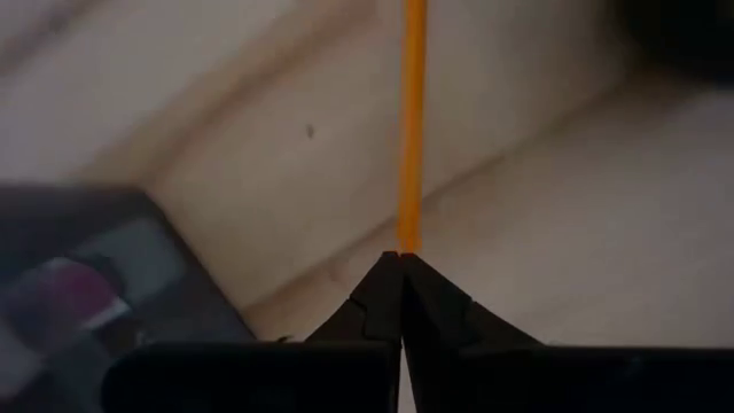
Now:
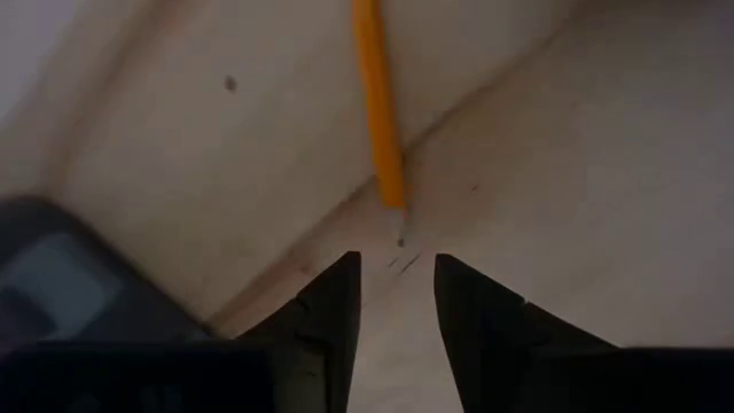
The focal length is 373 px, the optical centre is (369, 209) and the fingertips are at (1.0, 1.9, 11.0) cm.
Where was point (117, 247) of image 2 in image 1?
[184, 238]
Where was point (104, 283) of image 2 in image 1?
[175, 263]
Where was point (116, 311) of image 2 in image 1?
[179, 287]
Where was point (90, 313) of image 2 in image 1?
[160, 285]
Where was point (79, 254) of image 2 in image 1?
[159, 237]
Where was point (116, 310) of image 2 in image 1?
[176, 288]
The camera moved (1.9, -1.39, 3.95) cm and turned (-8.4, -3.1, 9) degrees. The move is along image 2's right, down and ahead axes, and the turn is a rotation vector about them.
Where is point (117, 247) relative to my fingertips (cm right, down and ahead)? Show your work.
In image 1: (184, 238)
Lens distortion: small
With the camera's turn undone = (184, 238) rotated by (8.4, 3.1, -9) degrees = (212, 210)
Parallax in x = 212 - 117 = 95 px
Pixels from centre = 212 - 369 = -157 px
Depth = (focal length * move right - pixels from centre * move ahead) / parallax = (373 * 1.9 - (-157) * 3.95) / 95 = (708.7 - (-620.15)) / 95 = 1328.85 / 95 = 14.0 cm
Right of the camera = (x - centre x) * depth / focal length = (117 - 369) * 14.0 / 373 = -9.5 cm
Down from the camera = (y - centre y) * depth / focal length = (247 - 209) * 14.0 / 373 = 1.4 cm
From the fingertips = (right, down, depth) - fingertips = (-9.5, 1.4, 14.0) - (1.0, 1.9, 11.0) = (-10.5, -0.5, 3.0) cm
Would the fingertips close on that exact spot? no
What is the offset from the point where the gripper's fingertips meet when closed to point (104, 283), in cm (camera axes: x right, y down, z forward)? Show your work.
In image 1: (175, 263)
Lens distortion: small
With the camera's turn undone = (175, 263) rotated by (8.4, 3.1, -9) degrees = (209, 234)
Parallax in x = 209 - 104 = 105 px
Pixels from centre = 209 - 369 = -160 px
Depth = (focal length * move right - pixels from centre * move ahead) / parallax = (373 * 1.9 - (-160) * 3.95) / 105 = (708.7 - (-632)) / 105 = 1340.7 / 105 = 12.8 cm
Right of the camera = (x - centre x) * depth / focal length = (104 - 369) * 12.8 / 373 = -9.1 cm
Down from the camera = (y - centre y) * depth / focal length = (283 - 209) * 12.8 / 373 = 2.5 cm
From the fingertips = (right, down, depth) - fingertips = (-9.1, 2.5, 12.8) - (1.0, 1.9, 11.0) = (-10.1, 0.6, 1.8) cm
Would the fingertips close on that exact spot? no
